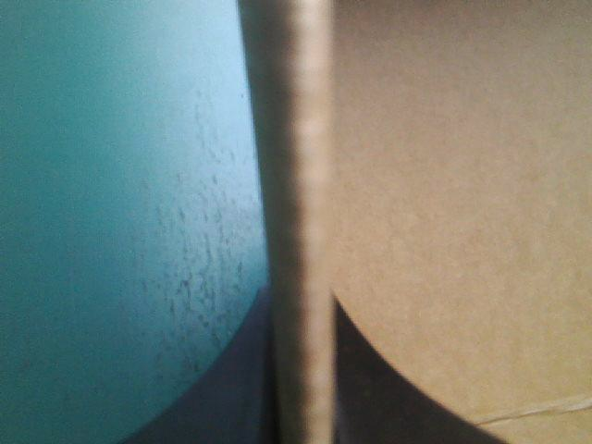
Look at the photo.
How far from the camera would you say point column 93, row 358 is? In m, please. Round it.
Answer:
Roughly 0.30 m.
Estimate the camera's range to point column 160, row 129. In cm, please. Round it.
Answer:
I'd estimate 36 cm.
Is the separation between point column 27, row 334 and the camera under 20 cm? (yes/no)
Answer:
no
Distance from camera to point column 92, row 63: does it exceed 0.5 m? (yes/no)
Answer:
no
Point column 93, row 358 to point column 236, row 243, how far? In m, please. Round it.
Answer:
About 0.12 m apart.
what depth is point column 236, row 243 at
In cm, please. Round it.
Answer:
Its depth is about 34 cm.
